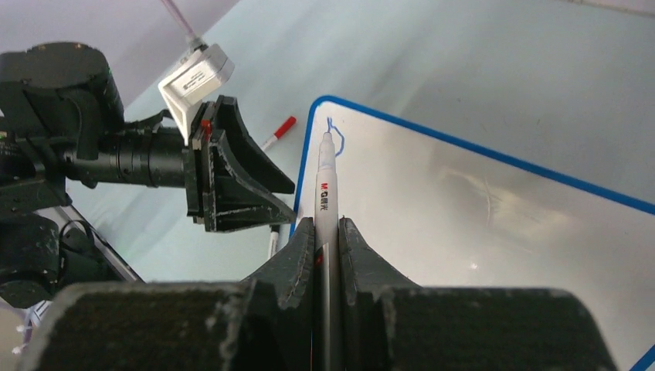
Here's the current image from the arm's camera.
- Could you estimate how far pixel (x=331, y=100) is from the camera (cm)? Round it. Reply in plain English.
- The distance between the lens and pixel (x=331, y=100) is 30 centimetres.
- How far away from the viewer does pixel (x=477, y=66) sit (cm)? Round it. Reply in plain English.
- From the viewpoint of this photo, pixel (x=477, y=66) is 50 centimetres away.
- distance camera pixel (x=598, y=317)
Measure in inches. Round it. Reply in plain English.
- The camera is separated from pixel (x=598, y=317) by 10 inches.
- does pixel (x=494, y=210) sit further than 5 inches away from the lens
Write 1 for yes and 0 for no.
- 1
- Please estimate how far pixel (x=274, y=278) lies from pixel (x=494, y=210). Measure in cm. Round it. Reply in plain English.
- As the crow flies, pixel (x=274, y=278) to pixel (x=494, y=210) is 22 centimetres.
